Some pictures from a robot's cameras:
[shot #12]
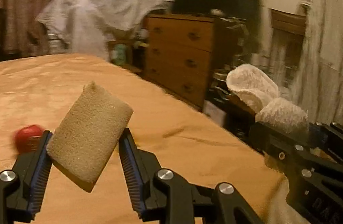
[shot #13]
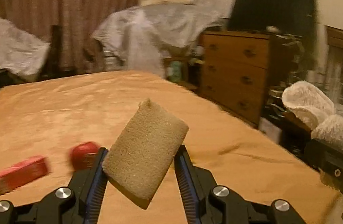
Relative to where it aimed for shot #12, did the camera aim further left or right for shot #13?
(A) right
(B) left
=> (B)
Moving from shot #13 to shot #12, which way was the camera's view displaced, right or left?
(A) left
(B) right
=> (B)
